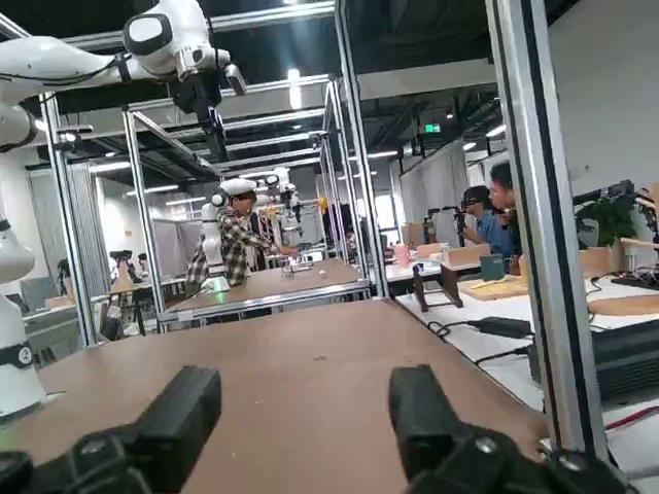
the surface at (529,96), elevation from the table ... 385 mm
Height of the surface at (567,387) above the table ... 92 mm
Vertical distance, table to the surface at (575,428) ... 48 mm
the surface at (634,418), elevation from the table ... 0 mm
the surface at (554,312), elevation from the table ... 170 mm
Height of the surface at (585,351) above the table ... 126 mm
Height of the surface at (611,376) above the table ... 35 mm
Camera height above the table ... 281 mm
